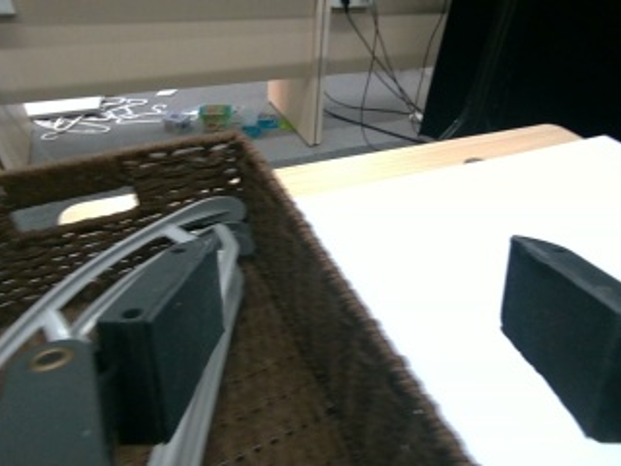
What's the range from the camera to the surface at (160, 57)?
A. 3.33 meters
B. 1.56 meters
B. 1.56 meters
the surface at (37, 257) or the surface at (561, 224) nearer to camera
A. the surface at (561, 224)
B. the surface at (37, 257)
B. the surface at (37, 257)
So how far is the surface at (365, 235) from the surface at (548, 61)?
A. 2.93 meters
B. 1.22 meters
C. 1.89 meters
B. 1.22 meters
